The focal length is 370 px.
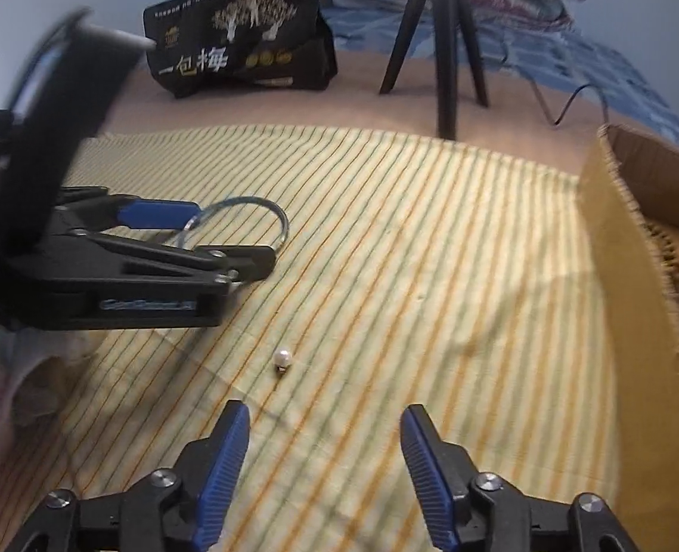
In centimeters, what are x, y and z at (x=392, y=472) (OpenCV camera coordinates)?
(2.1, 7.4, 12.5)

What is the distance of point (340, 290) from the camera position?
0.183 meters

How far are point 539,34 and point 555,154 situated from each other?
816mm

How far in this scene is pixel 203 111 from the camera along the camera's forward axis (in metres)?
0.362

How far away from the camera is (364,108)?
33.4 cm

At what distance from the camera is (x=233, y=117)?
13.37 inches

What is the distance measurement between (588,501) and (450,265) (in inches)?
5.58

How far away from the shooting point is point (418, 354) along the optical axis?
0.156 metres

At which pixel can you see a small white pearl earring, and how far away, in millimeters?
(282,358), 156 millimeters

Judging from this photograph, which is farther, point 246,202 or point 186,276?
point 246,202

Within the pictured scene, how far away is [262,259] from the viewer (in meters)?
0.186

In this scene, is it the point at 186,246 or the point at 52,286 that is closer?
the point at 52,286

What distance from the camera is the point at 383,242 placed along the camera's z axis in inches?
8.00

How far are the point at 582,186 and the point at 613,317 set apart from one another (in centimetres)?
10.9

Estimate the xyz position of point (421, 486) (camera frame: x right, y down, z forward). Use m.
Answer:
(0.023, 0.055, 0.084)

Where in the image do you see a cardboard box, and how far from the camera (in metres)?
(634, 315), 0.123 metres

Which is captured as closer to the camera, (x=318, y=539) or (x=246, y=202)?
(x=318, y=539)

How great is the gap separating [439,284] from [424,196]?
73 mm

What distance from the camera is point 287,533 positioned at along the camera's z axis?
11.1 cm
